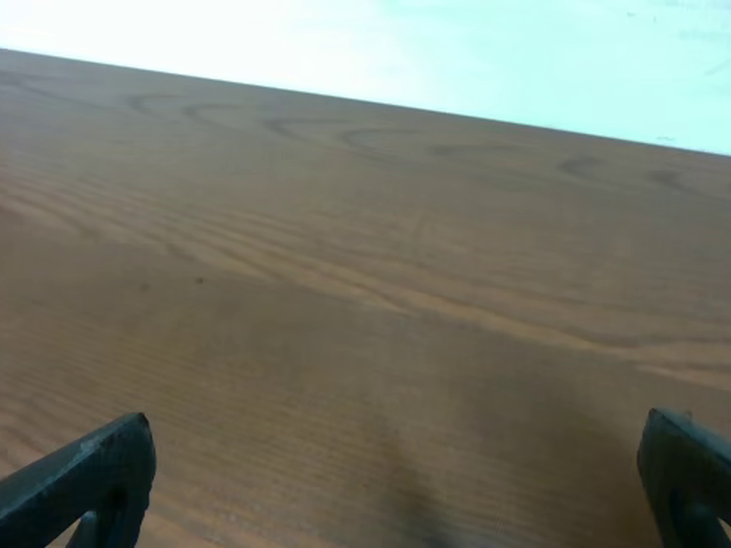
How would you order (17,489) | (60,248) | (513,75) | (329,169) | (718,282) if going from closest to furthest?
(17,489), (718,282), (60,248), (329,169), (513,75)

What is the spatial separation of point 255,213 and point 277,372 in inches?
6.95

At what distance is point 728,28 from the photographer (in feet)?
1.48

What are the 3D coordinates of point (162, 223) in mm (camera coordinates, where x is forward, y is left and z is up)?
(421, 169, 43)

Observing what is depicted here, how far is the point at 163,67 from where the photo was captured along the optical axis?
0.71 meters

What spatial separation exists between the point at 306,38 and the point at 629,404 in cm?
54.1

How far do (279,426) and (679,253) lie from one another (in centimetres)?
33.7

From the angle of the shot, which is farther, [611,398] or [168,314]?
[168,314]

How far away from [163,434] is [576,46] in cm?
52.2

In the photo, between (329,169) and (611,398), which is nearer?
(611,398)

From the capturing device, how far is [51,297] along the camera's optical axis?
1.159 feet

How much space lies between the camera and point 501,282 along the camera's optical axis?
35.8 cm

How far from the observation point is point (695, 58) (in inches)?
18.72

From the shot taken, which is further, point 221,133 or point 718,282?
point 221,133

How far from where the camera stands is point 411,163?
50.0 centimetres

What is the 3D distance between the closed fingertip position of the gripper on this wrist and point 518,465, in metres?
0.18

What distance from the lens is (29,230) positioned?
415 mm

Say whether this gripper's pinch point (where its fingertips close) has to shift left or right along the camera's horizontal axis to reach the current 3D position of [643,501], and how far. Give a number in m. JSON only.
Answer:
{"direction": "right", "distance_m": 0.131}

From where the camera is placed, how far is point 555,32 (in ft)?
1.66

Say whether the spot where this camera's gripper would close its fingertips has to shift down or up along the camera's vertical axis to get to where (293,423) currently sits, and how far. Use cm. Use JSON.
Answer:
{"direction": "down", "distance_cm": 4.7}

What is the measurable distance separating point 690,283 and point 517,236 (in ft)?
0.44

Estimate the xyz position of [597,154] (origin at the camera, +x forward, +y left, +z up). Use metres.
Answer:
(0.515, -0.250, 0.128)

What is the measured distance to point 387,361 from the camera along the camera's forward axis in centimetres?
30.4

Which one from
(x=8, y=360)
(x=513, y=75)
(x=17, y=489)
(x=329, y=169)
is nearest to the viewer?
(x=17, y=489)

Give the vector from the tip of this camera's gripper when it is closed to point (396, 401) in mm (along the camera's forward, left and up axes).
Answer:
(186, -13, -38)

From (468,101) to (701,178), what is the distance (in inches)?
10.41

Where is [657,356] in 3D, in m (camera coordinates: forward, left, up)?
(0.303, -0.186, -0.053)
